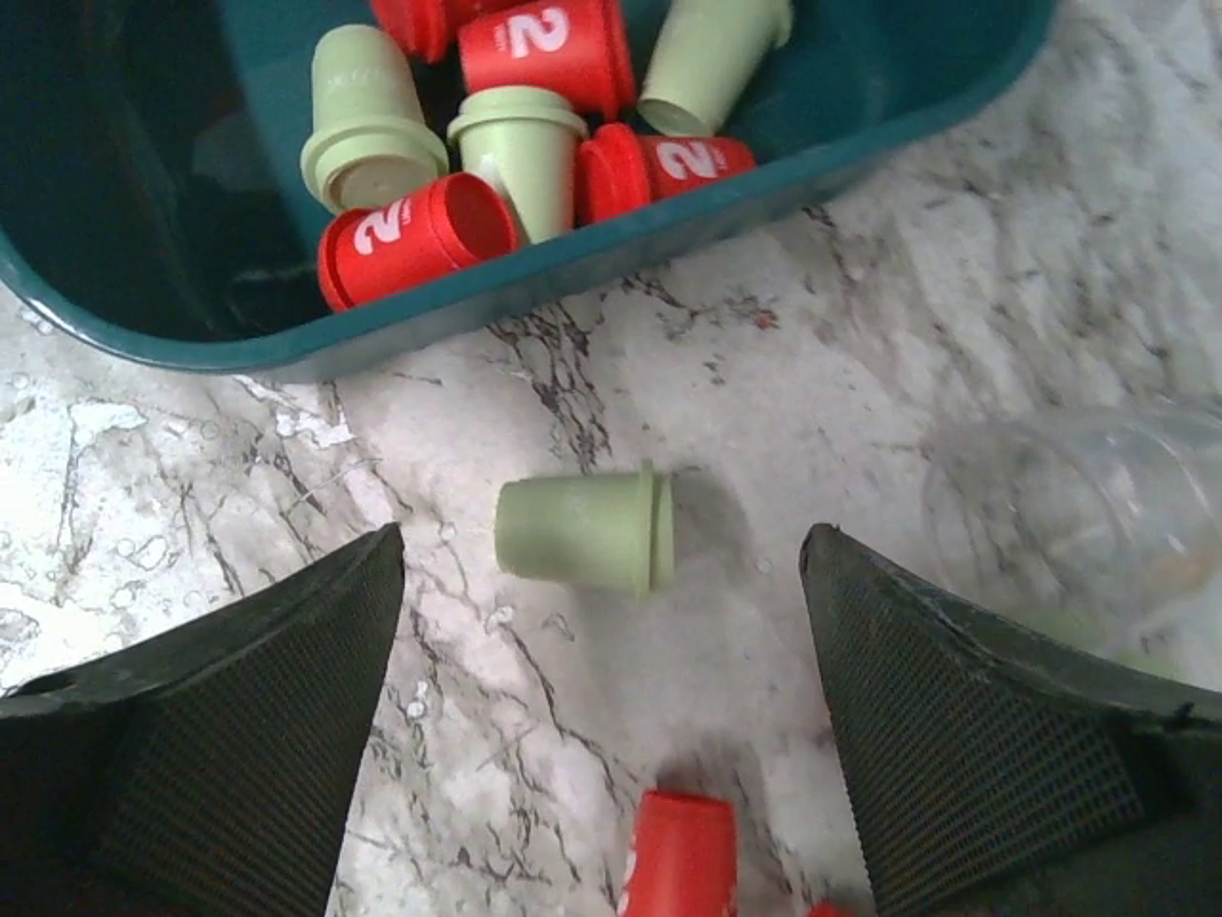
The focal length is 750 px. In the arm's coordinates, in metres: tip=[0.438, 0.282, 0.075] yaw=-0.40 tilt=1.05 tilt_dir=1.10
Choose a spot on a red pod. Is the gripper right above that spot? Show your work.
Red pod: pixel (562, 46)
Where the gripper would land: (574, 561)
Offset right in the picture ≈ -0.006 m
Offset up in the picture ≈ 0.127 m
Picture right, in the arm's axes = (cos(yaw), sin(yaw)) = (cos(-0.40), sin(-0.40)) = (0.921, -0.389)
Picture up, in the arm's axes = (-sin(yaw), cos(yaw)) = (0.389, 0.921)
Move = offset right × picture right + offset up × picture up = -0.006 × (0.921, -0.389) + 0.127 × (0.389, 0.921) = (0.044, 0.119) m
Target = tip + move = (0.438, 0.282) + (0.044, 0.119) = (0.482, 0.401) m
Length of the move = √(0.044² + 0.119²) = 0.127 m
Lined up (within 0.02 m)? 0.127 ≥ 0.02, so no
